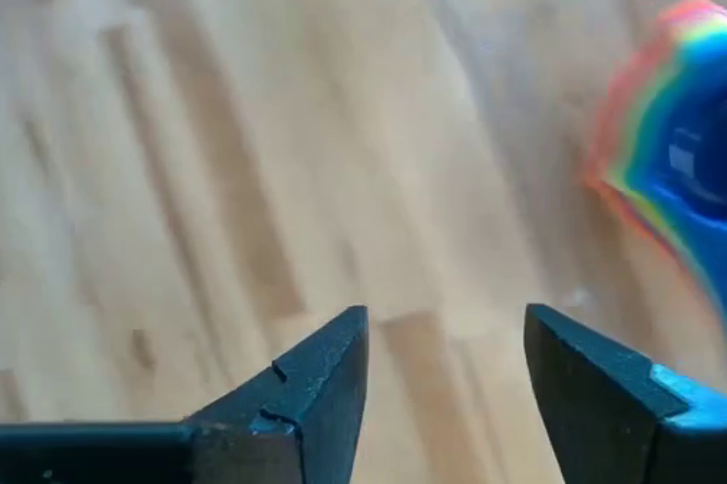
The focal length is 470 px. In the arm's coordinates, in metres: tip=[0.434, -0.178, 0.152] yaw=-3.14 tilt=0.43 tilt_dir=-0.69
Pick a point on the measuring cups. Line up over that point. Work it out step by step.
Measuring cups: pixel (724, 172)
Going straight down, the gripper lands at: (521, 254)
Offset right in the image ≈ 0.074 m
Offset up in the image ≈ 0.039 m
Image right, in the arm's axes = (cos(yaw), sin(yaw)) = (cos(-3.14), sin(-3.14)) = (-1.000, -0.002)
Image up, in the arm's axes = (-sin(yaw), cos(yaw)) = (0.002, -1.000)
Move = offset right × image right + offset up × image up = 0.074 × (-1.000, -0.002) + 0.039 × (0.002, -1.000) = (-0.074, -0.039) m
Goal = tip + move = (0.434, -0.178) + (-0.074, -0.039) = (0.360, -0.217) m
Distance to move = √((-0.074)² + (-0.039)²) = 0.084 m
Lined up before the move (within 0.02 m)? 0.084 ≥ 0.02, so no
